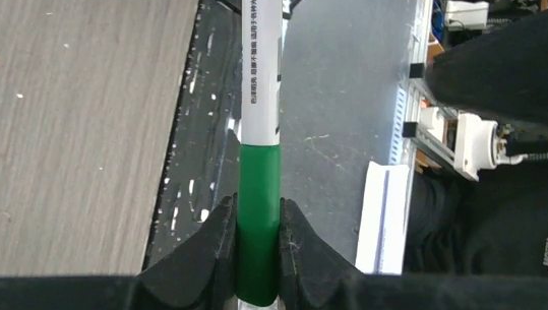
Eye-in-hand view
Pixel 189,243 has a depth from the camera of 10 centimetres.
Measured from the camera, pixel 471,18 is 344 centimetres away.
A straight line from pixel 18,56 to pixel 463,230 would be 98 centimetres long.
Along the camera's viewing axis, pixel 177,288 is 7 centimetres out.
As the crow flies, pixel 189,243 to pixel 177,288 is 3 centimetres.
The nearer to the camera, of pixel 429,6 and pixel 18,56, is pixel 18,56.
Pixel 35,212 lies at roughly 29 centimetres from the camera.
